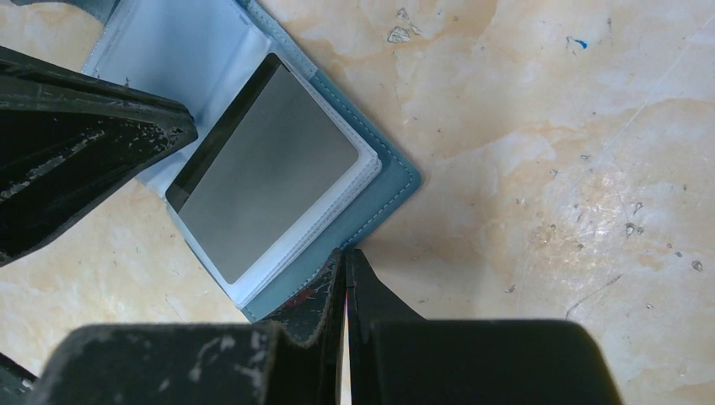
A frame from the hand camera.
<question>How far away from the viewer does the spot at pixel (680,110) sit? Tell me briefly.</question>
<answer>In this image, the depth of the spot at pixel (680,110) is roughly 107mm.</answer>
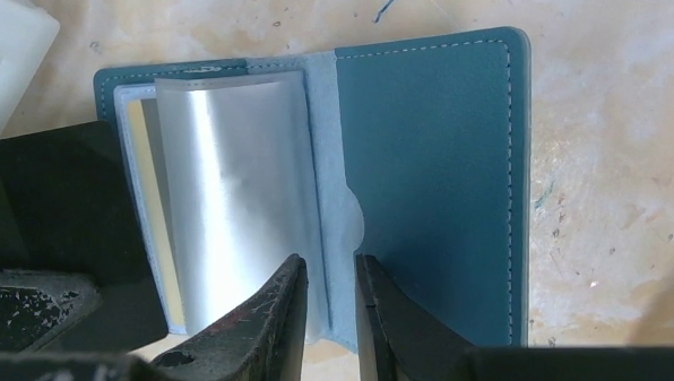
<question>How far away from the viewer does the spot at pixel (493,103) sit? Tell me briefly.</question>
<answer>In this image, the depth of the spot at pixel (493,103) is roughly 108mm.</answer>
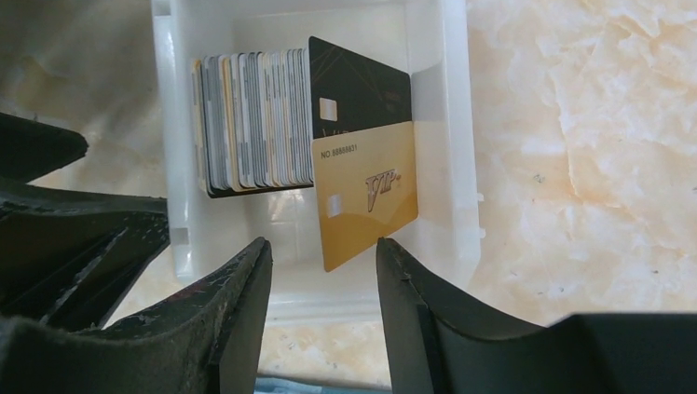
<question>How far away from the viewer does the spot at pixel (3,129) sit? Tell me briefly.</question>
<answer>In this image, the depth of the spot at pixel (3,129) is roughly 176mm.</answer>
